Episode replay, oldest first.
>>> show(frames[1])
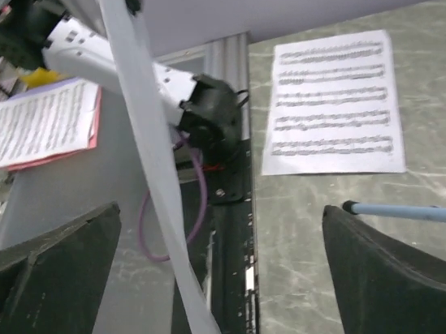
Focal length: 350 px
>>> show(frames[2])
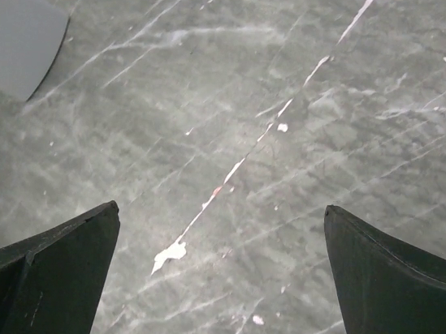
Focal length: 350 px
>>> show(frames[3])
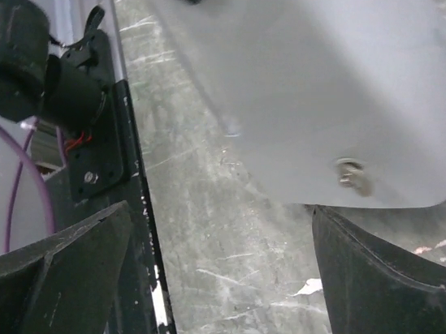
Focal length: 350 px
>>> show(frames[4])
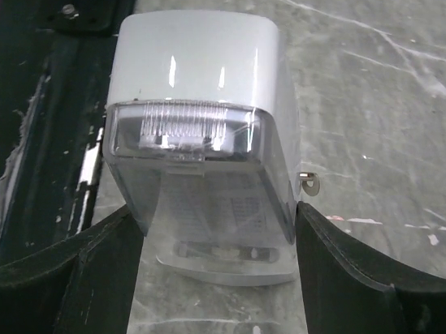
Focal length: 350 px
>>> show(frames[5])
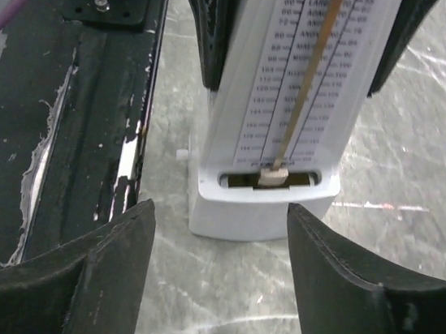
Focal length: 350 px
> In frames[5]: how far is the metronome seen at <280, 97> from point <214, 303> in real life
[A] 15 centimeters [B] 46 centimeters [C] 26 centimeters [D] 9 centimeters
[A]
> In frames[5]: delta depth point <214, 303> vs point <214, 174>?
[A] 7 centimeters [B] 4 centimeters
[B]
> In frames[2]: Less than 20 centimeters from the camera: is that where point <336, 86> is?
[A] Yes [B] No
[B]
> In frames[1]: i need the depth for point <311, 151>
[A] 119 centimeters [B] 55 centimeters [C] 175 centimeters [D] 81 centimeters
[B]
